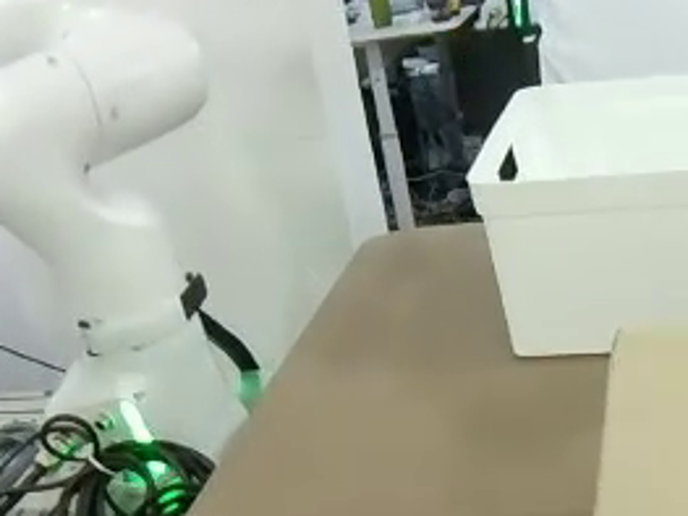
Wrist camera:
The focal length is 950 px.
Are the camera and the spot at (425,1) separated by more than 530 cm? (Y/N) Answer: N
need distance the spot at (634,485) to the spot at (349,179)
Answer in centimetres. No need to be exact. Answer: 168
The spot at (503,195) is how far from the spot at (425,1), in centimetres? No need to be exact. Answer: 272
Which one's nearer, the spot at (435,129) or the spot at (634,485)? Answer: spot at (634,485)
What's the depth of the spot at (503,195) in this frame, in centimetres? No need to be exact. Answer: 63
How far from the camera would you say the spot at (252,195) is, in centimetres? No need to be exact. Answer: 200
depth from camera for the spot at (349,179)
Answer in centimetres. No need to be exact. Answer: 200
